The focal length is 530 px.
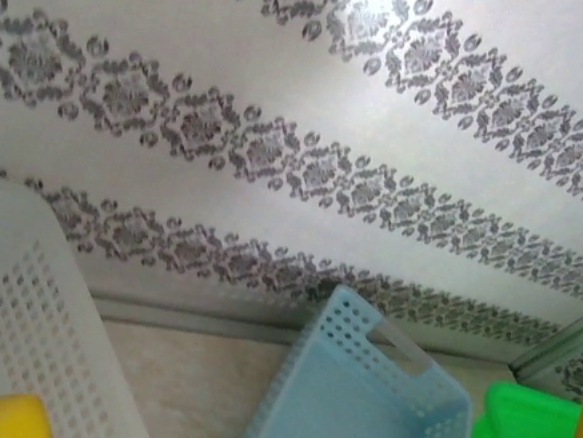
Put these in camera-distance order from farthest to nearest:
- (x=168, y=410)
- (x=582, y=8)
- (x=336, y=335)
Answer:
(x=336, y=335), (x=168, y=410), (x=582, y=8)

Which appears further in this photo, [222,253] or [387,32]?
[222,253]

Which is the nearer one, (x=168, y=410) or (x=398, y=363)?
(x=168, y=410)

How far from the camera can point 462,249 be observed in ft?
2.04

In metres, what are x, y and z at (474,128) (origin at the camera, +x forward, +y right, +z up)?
(0.476, 0.167, 0.082)

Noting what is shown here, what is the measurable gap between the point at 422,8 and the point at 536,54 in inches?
4.82

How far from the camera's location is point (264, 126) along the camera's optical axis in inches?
16.61

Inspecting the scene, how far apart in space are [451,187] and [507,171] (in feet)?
0.20

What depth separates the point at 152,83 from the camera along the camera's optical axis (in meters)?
0.37

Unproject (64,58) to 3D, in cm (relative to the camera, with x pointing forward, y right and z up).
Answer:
(34.4, -14.6, 10.4)

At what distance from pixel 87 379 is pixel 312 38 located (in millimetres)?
276

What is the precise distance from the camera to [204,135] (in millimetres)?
415

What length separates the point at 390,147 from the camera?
0.47m

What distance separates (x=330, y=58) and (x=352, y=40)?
2.0 cm

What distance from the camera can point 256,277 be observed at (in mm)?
567

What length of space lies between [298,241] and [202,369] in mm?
158

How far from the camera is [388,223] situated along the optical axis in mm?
553

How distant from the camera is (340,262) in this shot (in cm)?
58.3

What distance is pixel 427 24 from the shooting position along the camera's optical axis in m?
0.39

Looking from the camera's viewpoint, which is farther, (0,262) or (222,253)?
(222,253)

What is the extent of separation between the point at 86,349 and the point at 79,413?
0.04m

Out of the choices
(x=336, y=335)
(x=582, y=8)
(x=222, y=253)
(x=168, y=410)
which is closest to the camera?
(x=582, y=8)

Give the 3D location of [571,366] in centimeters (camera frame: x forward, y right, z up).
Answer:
(87.2, 48.0, -25.2)
